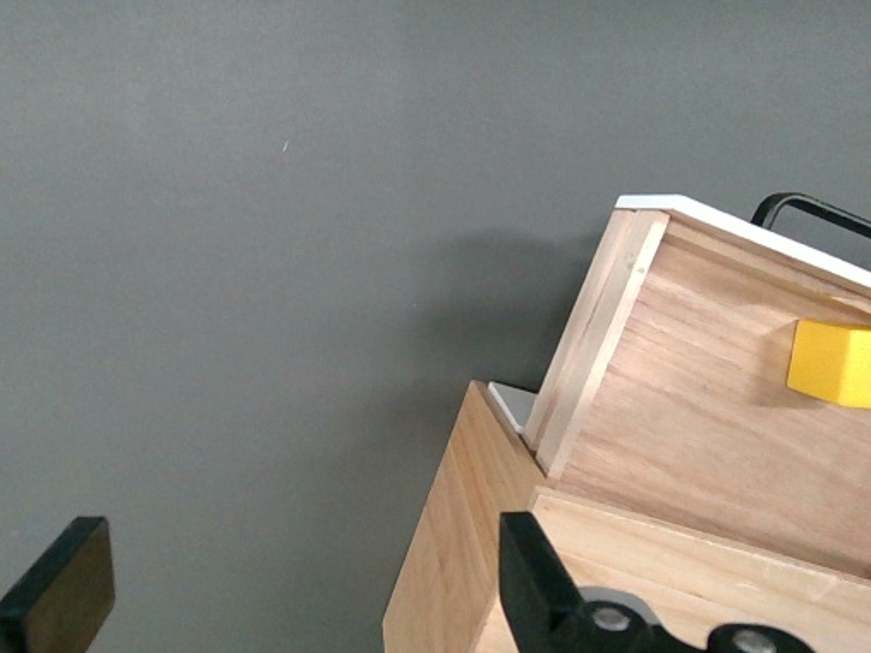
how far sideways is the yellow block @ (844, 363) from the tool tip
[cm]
Right 32.7 cm.
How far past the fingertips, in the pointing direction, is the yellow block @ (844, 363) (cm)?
26.2 cm.
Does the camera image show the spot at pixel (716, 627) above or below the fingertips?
Below.
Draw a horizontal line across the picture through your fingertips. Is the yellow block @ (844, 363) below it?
No.
